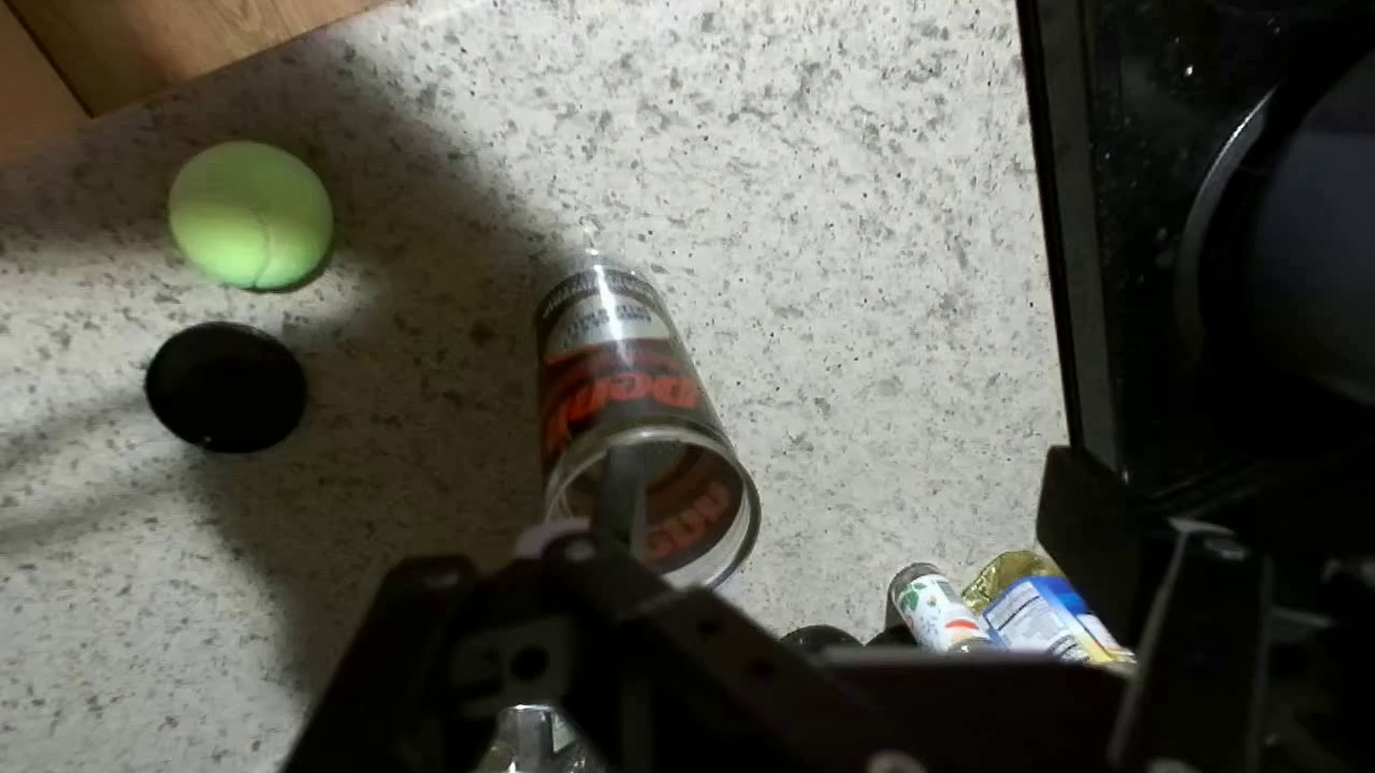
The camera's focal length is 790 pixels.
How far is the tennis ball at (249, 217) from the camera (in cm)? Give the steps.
Physical span ~ 6.5 cm
Endpoints: (229, 284), (271, 146)
Span in the image = sqrt((271 - 229)**2 + (284 - 146)**2) = 144 px
Depth = focal length * physical span / span in the image = 790 * 6.5 / 144 = 35.7 cm
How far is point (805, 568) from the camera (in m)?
0.601
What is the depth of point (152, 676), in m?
0.511
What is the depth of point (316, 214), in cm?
37.1
